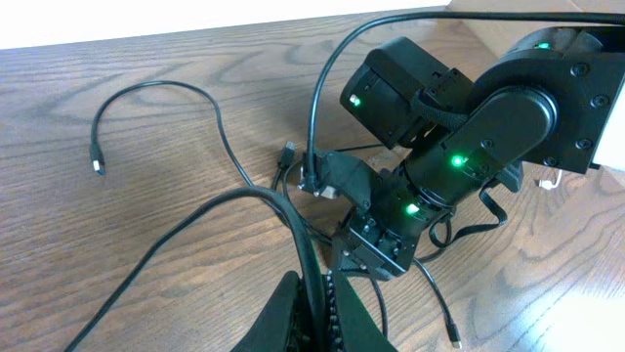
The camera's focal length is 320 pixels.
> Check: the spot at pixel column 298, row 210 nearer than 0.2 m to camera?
no
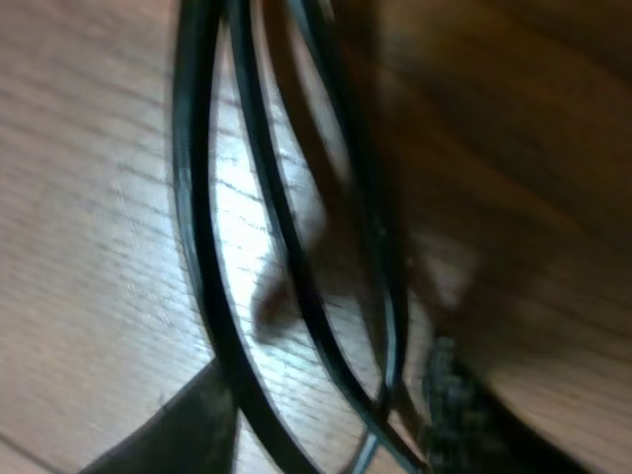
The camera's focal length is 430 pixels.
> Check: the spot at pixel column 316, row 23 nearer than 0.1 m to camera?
yes
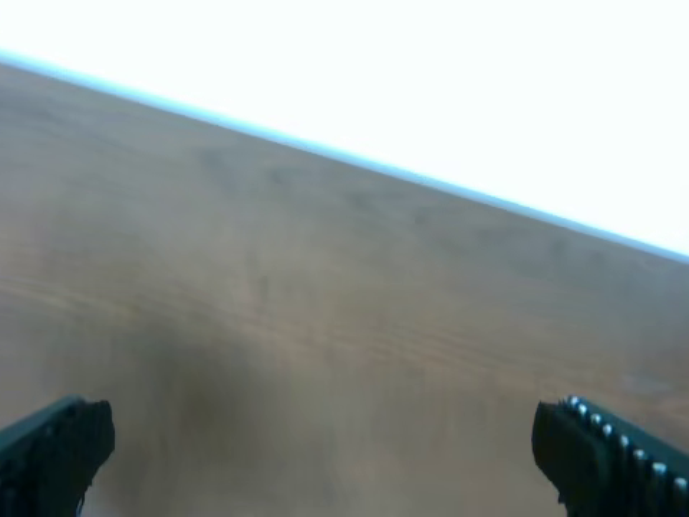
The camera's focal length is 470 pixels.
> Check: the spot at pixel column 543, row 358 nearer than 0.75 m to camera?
yes
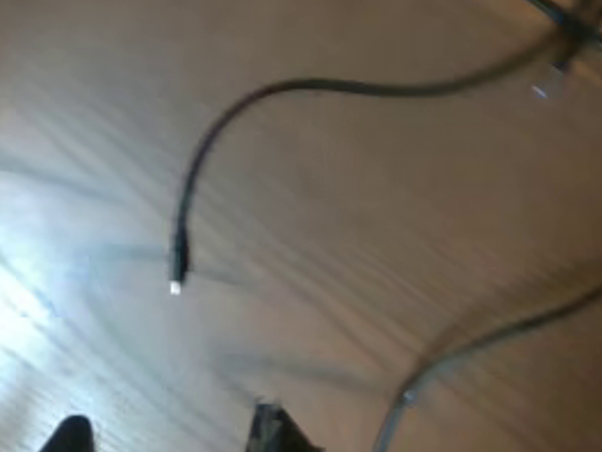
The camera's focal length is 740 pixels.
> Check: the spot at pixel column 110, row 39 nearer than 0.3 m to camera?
no
